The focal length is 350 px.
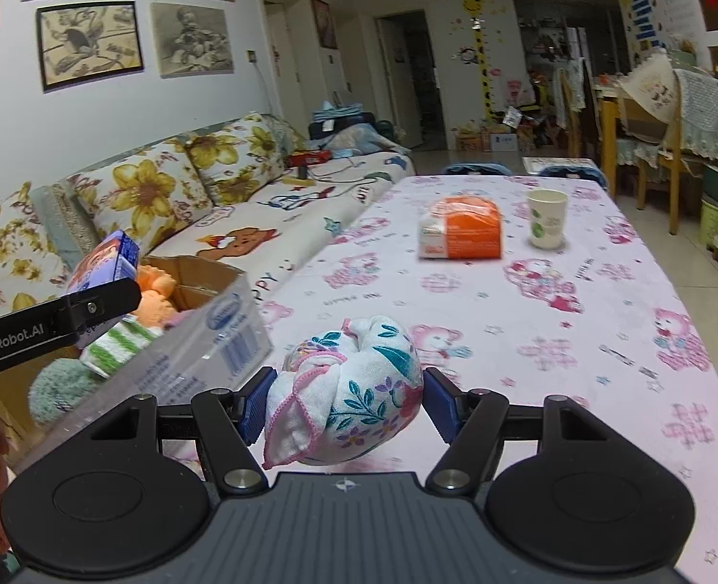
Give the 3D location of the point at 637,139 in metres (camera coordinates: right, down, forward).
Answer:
(1.540, -0.828, 1.375)

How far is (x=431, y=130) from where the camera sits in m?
4.42

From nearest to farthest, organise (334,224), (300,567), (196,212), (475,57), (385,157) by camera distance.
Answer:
(300,567), (334,224), (196,212), (385,157), (475,57)

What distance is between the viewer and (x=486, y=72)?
309.9cm

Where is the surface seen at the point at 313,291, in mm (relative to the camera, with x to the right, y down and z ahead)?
(-59, -1, 463)

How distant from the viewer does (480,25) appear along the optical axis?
2.83 meters

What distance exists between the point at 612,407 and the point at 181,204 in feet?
3.97

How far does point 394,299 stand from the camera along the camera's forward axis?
1.348 ft

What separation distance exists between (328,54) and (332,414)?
323.4 centimetres

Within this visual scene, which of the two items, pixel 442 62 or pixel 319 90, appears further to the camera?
pixel 442 62

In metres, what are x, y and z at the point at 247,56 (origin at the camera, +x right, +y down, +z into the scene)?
(-0.638, -1.369, 1.674)

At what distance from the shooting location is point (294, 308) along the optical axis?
17.07 inches

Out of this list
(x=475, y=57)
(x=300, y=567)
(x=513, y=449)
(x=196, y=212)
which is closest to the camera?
(x=300, y=567)

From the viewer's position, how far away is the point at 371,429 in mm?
106

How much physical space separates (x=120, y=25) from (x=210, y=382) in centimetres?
156.4

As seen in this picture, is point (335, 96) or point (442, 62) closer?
point (335, 96)

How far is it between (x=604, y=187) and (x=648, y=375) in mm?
787

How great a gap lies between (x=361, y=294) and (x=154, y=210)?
850 mm

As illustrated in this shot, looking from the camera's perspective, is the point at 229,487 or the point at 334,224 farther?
the point at 334,224

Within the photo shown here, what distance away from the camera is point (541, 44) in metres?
3.16

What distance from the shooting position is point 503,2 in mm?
2590

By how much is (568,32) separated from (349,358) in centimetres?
500.3

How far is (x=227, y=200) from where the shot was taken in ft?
4.28
